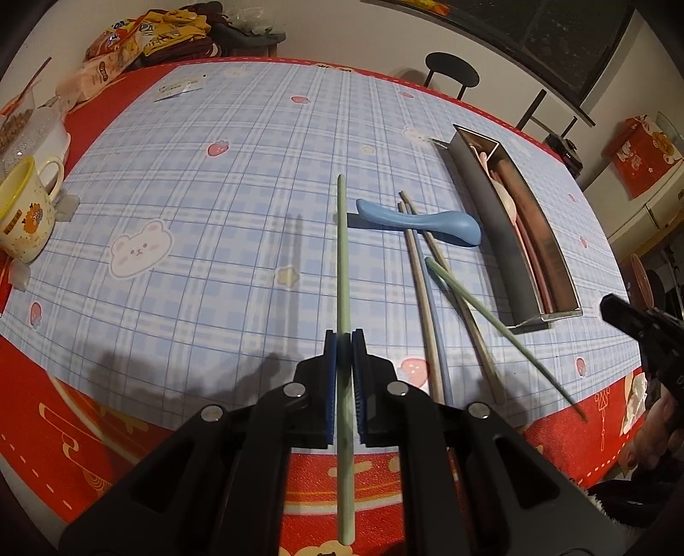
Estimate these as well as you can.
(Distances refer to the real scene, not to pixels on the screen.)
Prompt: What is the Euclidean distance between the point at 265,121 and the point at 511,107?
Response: ~150.1cm

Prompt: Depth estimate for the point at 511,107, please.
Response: ~103.4cm

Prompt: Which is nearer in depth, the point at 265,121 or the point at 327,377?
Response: the point at 327,377

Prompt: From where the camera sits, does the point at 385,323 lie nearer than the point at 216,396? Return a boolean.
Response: false

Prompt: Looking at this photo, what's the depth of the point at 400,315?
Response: ~20.0cm

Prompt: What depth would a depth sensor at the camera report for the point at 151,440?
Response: ~11.7cm

